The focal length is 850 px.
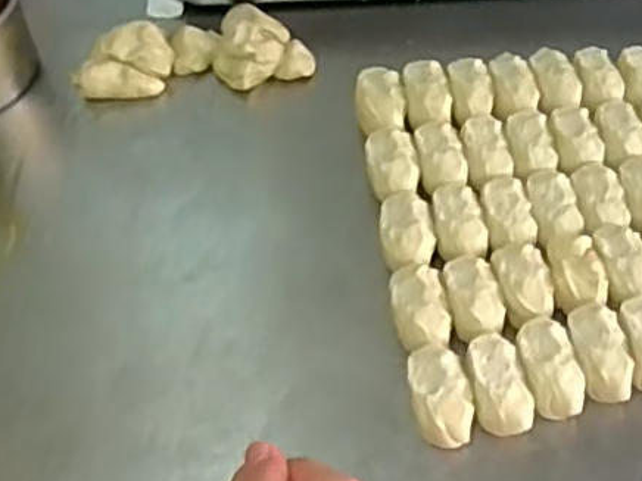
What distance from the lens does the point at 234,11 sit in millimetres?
895

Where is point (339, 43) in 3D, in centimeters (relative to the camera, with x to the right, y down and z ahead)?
(2.0, -20.3, 88.2)

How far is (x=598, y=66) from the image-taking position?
776mm

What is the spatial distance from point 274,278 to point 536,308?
217mm

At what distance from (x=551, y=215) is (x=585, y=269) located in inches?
2.51

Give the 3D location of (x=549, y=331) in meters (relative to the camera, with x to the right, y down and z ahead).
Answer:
(0.168, 0.068, 0.611)

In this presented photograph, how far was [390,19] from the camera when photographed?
901 millimetres

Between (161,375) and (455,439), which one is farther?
(161,375)

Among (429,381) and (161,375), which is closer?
(429,381)

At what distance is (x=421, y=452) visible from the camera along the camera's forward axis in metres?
0.609

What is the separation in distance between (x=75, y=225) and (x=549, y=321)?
427 mm

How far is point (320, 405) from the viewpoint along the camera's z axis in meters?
0.637

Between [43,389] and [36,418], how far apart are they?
2.6 cm

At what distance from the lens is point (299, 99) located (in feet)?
2.784

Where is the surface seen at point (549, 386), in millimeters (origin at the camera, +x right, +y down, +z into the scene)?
(162, 104, 588)

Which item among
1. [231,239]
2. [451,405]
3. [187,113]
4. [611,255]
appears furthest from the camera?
[187,113]

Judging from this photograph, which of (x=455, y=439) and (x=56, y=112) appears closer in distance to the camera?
(x=455, y=439)

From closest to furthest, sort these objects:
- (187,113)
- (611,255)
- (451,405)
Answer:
(451,405) < (611,255) < (187,113)

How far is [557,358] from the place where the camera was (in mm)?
596

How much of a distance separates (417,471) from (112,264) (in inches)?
12.68

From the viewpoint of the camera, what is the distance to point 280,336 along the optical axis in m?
0.680

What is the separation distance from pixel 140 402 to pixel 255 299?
0.380 ft

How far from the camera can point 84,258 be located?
76.9 centimetres
